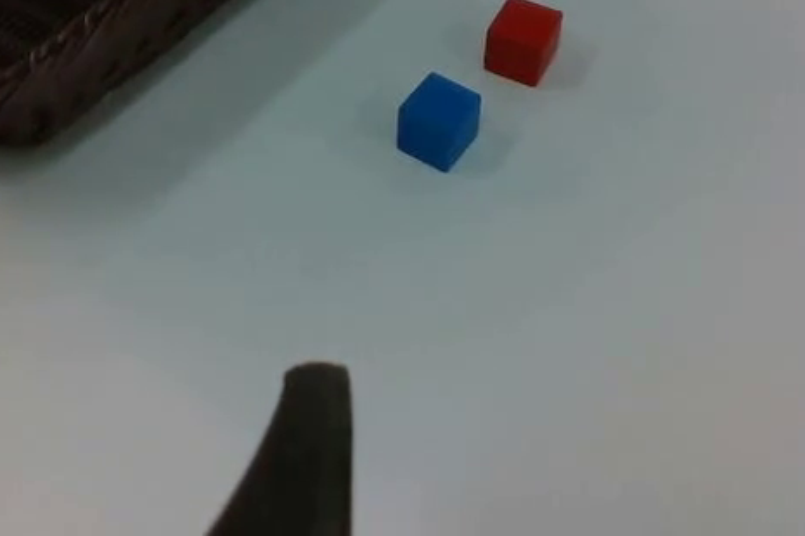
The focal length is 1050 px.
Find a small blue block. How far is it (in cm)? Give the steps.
Position in the image: (438, 123)
Edge pixels: (419, 159), (458, 82)
Size in pixels = √((458 - 419)² + (159 - 82)²) = 86 px
True size ≈ 4.1 cm
Distance = focal length × true size / size in pixels = 1050 × 4.1 / 86 = 50.1 cm
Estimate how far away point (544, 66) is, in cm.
53.0
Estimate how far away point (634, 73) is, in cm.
53.7
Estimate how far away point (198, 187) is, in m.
0.496
